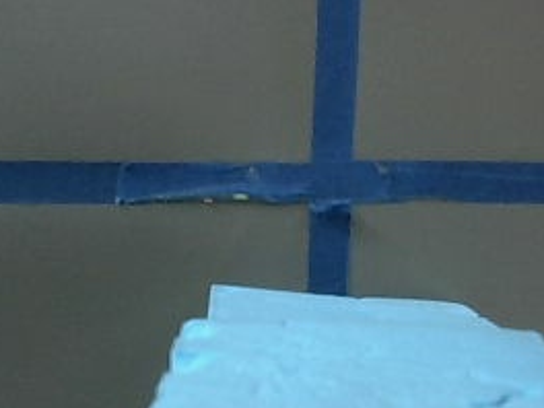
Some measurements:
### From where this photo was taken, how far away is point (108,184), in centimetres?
22.5

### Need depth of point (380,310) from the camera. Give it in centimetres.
21.7

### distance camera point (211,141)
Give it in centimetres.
22.5

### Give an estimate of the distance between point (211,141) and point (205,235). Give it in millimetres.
22

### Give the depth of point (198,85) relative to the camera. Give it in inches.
8.8

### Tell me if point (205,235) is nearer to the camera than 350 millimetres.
yes

